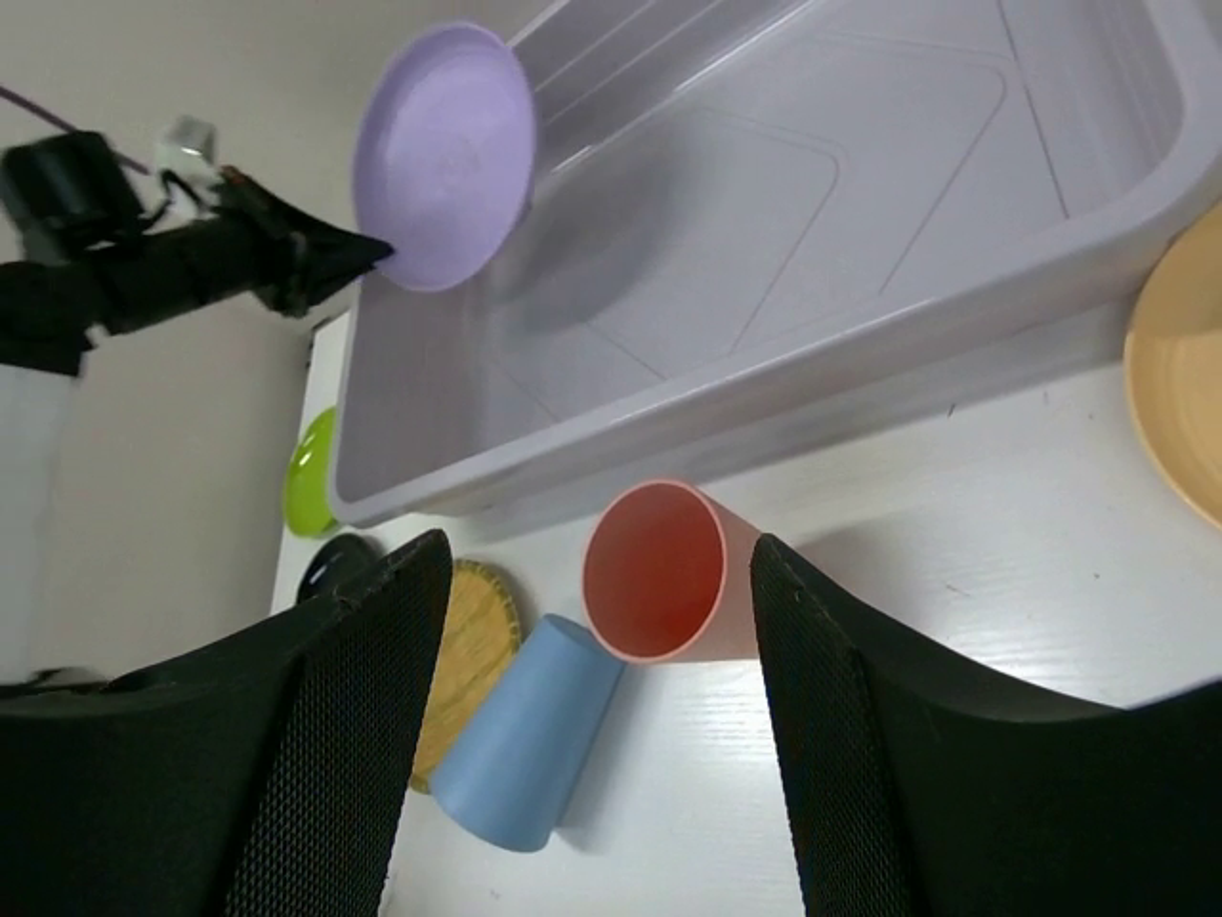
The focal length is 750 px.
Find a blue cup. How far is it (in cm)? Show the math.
Location: (506, 778)
Endpoints: (485, 701), (581, 767)
Apparent span = sqrt((581 - 485)^2 + (767 - 701)^2) = 116 px
Actual span ≈ 7.3 cm
Depth = focal length * actual span / apparent span = 750 * 7.3 / 116 = 47.2 cm
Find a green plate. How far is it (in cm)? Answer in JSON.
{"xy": [308, 514], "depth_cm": 82.2}
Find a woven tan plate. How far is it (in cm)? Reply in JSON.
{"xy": [482, 639], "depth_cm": 58.5}
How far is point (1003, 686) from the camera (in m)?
0.075
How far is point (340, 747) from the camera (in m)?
0.093
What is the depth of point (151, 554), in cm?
81.7
